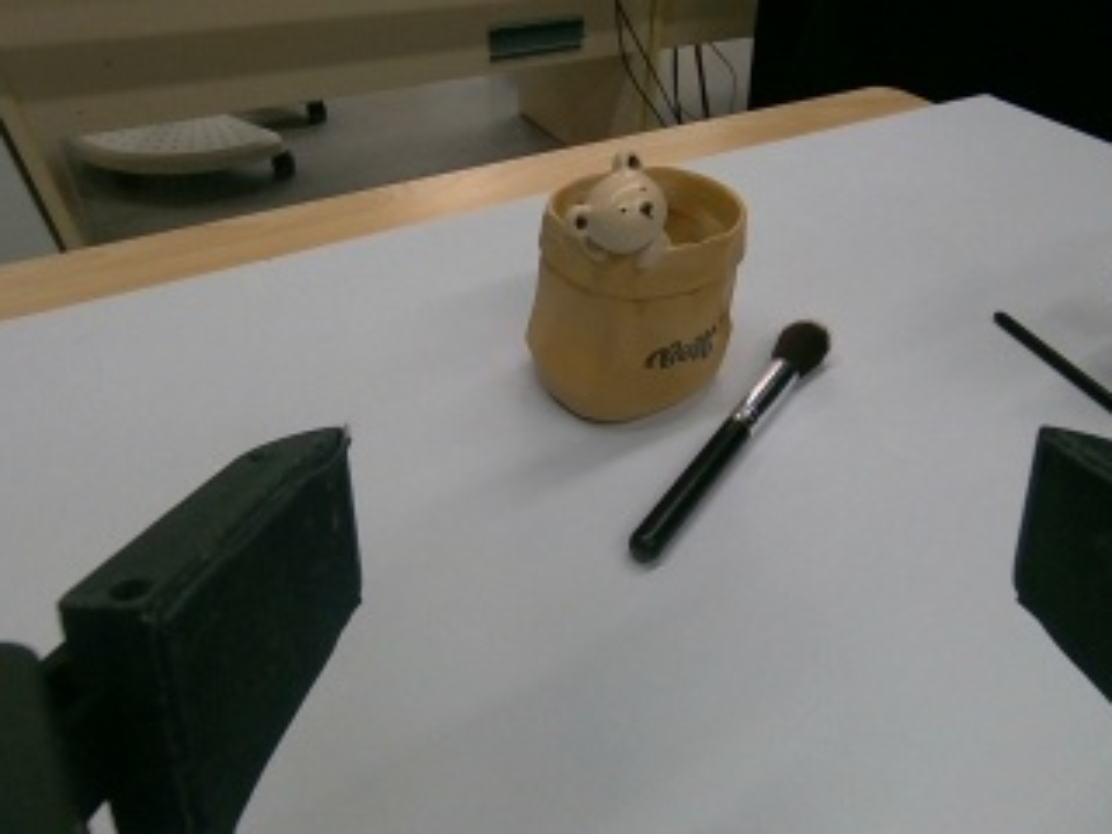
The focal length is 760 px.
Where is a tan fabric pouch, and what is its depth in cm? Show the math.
Location: (630, 321)
Edge pixels: (540, 281), (726, 306)
Size in pixels = √((726 − 540)² + (306 − 281)²) = 188 px
Physical size ≈ 7.2 cm
Depth = focal length × physical size / size in pixels = 760 × 7.2 / 188 = 29.1 cm
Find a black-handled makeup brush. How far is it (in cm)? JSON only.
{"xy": [800, 352], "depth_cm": 32.8}
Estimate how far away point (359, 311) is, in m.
0.358
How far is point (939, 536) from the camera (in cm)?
27.1
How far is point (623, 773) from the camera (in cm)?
20.2
